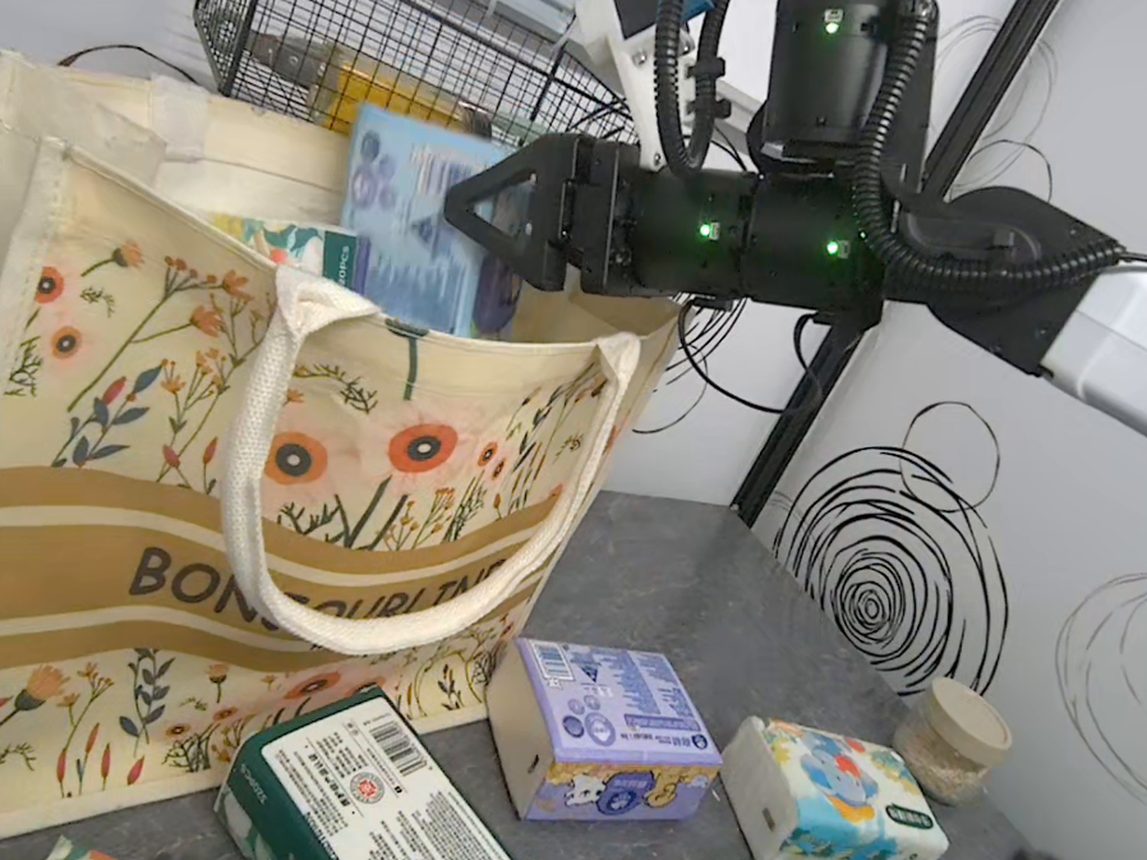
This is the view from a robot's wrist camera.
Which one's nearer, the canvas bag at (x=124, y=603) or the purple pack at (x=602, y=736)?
The canvas bag.
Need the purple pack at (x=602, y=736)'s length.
Around 145 mm.
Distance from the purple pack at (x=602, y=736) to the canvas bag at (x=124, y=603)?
Around 289 mm.
